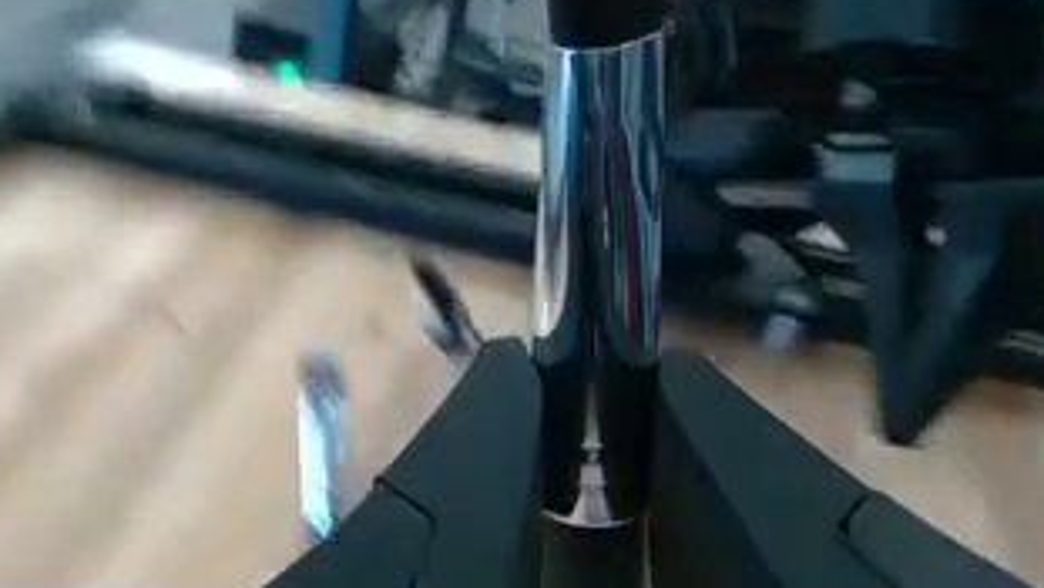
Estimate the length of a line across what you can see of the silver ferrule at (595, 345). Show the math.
True span: about 4.2 cm
Endpoints: (592, 525), (602, 48)
Apparent span = sqrt((602 - 592)^2 + (525 - 48)^2) = 477 px
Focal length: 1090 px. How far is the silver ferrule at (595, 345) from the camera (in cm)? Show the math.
Distance from the camera = focal length * true span / apparent span = 1090 * 4.2 / 477 = 9.6 cm
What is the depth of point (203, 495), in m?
0.38
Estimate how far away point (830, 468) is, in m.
0.08
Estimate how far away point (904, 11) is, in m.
0.29
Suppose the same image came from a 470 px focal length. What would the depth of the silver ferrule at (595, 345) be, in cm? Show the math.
Distance from the camera = focal length * true span / apparent span = 470 * 4.2 / 477 = 4.1 cm
